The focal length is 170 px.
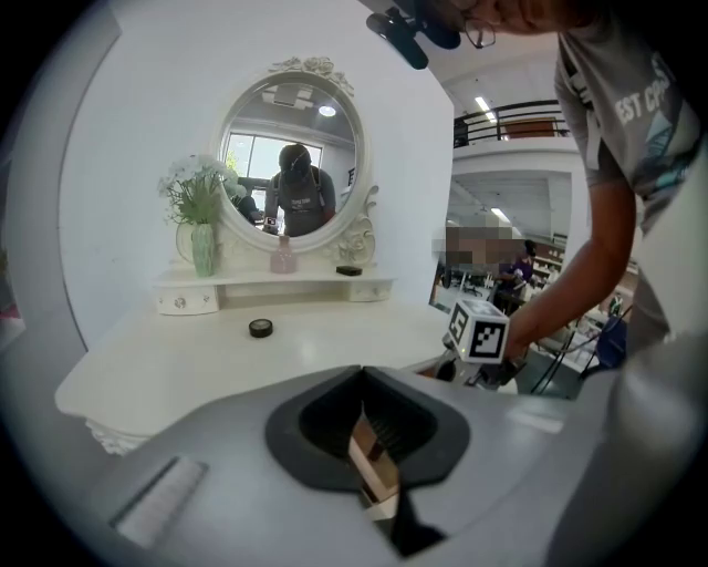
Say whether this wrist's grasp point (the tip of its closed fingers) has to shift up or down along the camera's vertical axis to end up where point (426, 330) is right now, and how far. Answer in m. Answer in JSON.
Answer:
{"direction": "down", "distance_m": 0.078}

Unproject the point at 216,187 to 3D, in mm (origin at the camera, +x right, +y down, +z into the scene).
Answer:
(-348, -237, 303)

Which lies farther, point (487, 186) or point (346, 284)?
point (487, 186)

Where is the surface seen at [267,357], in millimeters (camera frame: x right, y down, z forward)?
(-162, 132, 263)

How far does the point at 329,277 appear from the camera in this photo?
484 millimetres

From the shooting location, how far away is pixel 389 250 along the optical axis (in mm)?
752

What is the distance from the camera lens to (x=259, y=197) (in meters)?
0.435

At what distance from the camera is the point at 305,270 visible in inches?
20.49

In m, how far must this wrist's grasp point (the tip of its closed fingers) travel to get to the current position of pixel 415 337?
0.330

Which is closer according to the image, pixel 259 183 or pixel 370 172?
pixel 259 183

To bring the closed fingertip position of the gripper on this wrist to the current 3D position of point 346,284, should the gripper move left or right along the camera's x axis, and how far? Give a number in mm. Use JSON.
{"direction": "left", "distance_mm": 44}

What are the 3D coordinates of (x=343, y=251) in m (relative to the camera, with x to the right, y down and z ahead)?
(-0.051, -0.116, 0.600)

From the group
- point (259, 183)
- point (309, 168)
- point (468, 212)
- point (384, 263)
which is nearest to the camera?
point (259, 183)

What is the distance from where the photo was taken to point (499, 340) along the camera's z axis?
0.181 m

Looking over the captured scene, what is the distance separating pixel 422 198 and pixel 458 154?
311.7cm

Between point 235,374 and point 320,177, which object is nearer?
point 235,374

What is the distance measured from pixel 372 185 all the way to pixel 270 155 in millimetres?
366

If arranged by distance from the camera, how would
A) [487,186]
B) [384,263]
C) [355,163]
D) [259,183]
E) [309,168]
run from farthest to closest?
[487,186] > [384,263] > [355,163] > [309,168] > [259,183]

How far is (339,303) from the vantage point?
1.736 feet

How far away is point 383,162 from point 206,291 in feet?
2.499

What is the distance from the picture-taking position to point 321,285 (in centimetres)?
59.9

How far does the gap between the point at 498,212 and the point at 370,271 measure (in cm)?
533.7

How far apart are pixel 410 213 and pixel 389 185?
0.186 metres

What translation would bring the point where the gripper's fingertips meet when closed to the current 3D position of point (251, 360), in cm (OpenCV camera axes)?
(-19.2, 8.0, 13.6)

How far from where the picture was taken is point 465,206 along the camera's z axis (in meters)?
3.808

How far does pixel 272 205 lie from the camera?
463 millimetres

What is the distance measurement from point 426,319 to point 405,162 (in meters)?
0.702
